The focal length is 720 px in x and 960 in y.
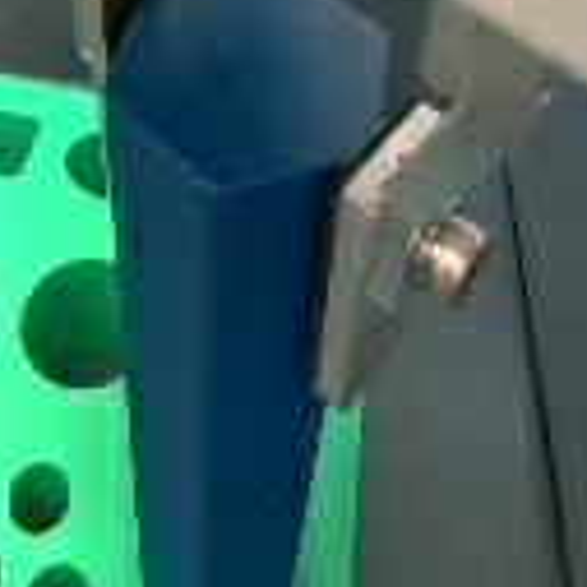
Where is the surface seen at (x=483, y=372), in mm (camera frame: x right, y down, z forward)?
(92, 30, 367)

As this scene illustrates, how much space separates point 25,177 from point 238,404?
22.5 cm

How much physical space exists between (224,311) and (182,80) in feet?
0.101

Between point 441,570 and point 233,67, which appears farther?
point 441,570

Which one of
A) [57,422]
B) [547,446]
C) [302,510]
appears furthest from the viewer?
[547,446]

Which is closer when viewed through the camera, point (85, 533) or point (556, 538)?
point (85, 533)

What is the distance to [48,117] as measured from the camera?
0.351m

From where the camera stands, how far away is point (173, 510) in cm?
16.8

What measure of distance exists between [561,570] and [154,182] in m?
0.258

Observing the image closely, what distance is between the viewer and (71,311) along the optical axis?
0.317 metres

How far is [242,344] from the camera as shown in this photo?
13.4 centimetres

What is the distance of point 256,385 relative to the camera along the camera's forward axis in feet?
0.466

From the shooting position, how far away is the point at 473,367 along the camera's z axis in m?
0.368

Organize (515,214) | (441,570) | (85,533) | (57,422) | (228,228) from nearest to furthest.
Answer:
(228,228), (85,533), (57,422), (441,570), (515,214)

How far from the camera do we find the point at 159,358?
0.145 m

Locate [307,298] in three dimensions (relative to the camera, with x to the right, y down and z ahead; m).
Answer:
(0.002, 0.001, 0.134)

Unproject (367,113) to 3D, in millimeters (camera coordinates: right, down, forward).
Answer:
(12, -23, 128)

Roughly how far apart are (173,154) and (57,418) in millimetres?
168

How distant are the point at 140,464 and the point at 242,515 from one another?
2.7 centimetres

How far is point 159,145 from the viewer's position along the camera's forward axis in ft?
0.388

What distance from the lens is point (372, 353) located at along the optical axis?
5.37 inches

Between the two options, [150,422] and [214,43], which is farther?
[150,422]
